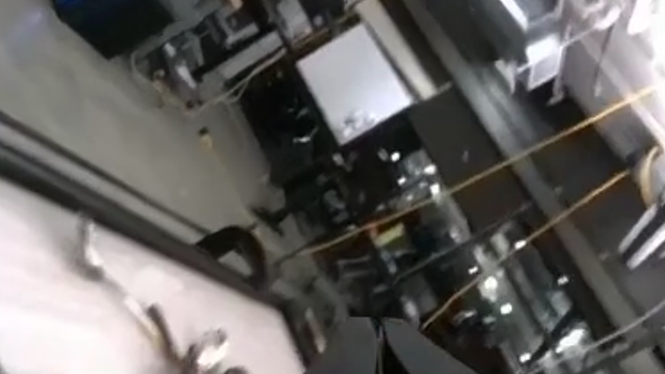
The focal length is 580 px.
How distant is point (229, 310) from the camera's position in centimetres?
62.8

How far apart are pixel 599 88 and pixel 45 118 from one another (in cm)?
421.7

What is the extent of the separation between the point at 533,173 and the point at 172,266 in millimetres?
4657

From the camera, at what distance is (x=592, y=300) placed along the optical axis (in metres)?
4.508

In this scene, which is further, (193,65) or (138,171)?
(193,65)

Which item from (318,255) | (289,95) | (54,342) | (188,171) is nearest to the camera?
(54,342)

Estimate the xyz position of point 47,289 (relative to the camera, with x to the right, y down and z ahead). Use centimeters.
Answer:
(-18.1, 6.5, 35.7)

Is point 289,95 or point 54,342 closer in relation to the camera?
point 54,342

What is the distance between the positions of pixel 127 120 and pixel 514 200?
10.116 feet

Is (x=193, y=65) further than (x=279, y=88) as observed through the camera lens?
No

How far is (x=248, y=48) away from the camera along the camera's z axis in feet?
16.331

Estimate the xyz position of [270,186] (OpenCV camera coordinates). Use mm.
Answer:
(-603, 1, 5604)

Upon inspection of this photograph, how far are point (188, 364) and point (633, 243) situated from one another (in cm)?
408.2

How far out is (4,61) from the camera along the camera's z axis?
2.311 meters

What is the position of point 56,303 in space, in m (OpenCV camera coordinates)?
(-0.175, 0.074, 0.356)

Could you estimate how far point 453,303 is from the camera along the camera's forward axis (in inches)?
176.15

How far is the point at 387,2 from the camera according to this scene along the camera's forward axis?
548.3 centimetres

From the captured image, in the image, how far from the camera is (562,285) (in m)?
4.526

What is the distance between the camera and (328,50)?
535.1 cm

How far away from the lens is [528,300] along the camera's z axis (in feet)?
14.710

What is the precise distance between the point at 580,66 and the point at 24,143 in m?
4.346

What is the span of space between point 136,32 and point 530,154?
10.557 feet

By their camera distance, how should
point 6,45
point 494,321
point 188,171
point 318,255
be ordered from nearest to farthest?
point 6,45 → point 188,171 → point 494,321 → point 318,255
